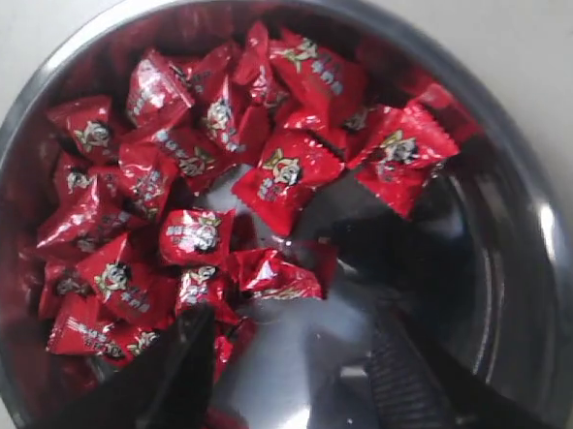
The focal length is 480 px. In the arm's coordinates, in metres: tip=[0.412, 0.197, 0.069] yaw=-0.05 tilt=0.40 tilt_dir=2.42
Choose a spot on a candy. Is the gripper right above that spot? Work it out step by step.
Candy: pixel (296, 165)
Spot straight below the gripper: (356, 269)
Gap right in the picture ≈ -0.024 m
Gap up in the picture ≈ 0.042 m
Picture right, in the arm's axes = (cos(yaw), sin(yaw)) = (cos(-0.05), sin(-0.05)) = (0.999, -0.050)
Picture up, in the arm's axes = (-sin(yaw), cos(yaw)) = (0.050, 0.999)
Move = gap right × picture right + gap up × picture up = -0.024 × (0.999, -0.050) + 0.042 × (0.050, 0.999) = (-0.022, 0.043) m
New position = tip + move = (0.412, 0.197) + (-0.022, 0.043) = (0.390, 0.240) m
Length of the move = √((-0.022)² + 0.043²) = 0.048 m
Lined up (within 0.02 m)? 0.048 ≥ 0.02, so no
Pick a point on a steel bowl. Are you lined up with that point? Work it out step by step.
Steel bowl: pixel (492, 291)
Spot straight below the gripper: (356, 269)
Gap right in the picture ≈ 0.052 m
Gap up in the picture ≈ -0.003 m
Picture right, in the arm's axes = (cos(yaw), sin(yaw)) = (cos(-0.05), sin(-0.05)) = (0.999, -0.050)
Picture up, in the arm's axes = (-sin(yaw), cos(yaw)) = (0.050, 0.999)
Move = gap right × picture right + gap up × picture up = 0.052 × (0.999, -0.050) + (-0.003) × (0.050, 0.999) = (0.052, -0.006) m
New position = tip + move = (0.412, 0.197) + (0.052, -0.006) = (0.464, 0.191) m
Length of the move = √(0.052² + (-0.006)²) = 0.052 m
Lined up (within 0.02 m)? 0.052 ≥ 0.02, so no
